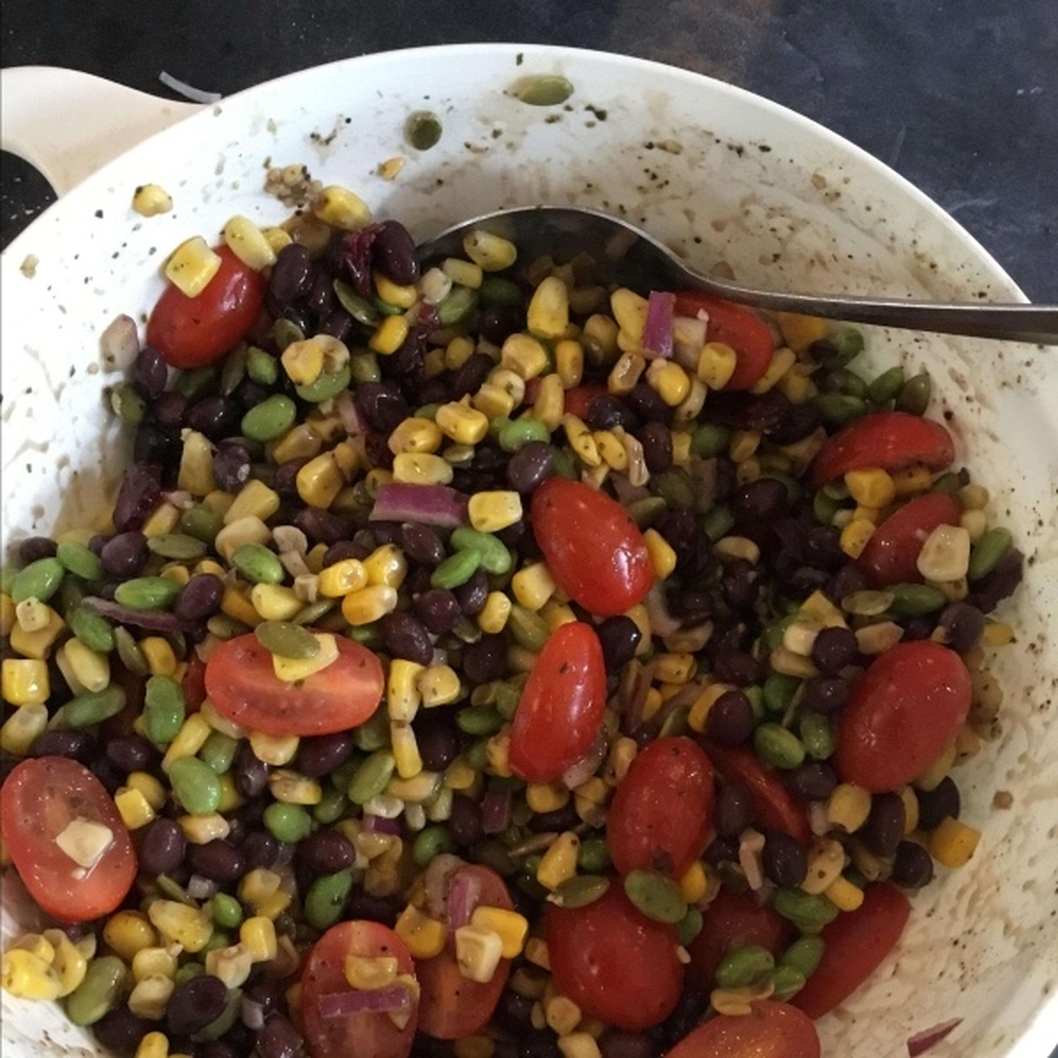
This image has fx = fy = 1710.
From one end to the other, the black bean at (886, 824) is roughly 1.1 centimetres.
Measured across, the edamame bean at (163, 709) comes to 0.7 centimetres.
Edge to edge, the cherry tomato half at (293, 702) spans 1.9 centimetres.
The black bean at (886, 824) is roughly 0.6 centimetres across.
